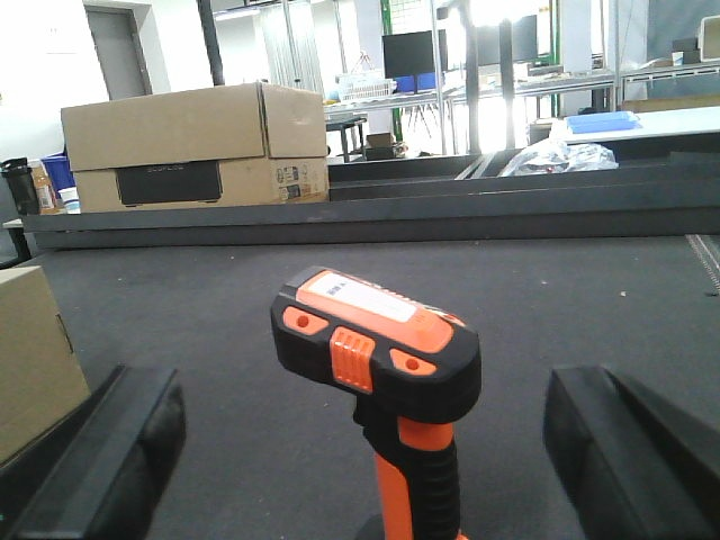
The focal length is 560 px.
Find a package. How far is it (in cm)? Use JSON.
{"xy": [241, 145], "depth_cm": 103.4}
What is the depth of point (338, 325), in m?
0.28
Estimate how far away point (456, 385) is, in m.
0.26
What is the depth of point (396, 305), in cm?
28.9
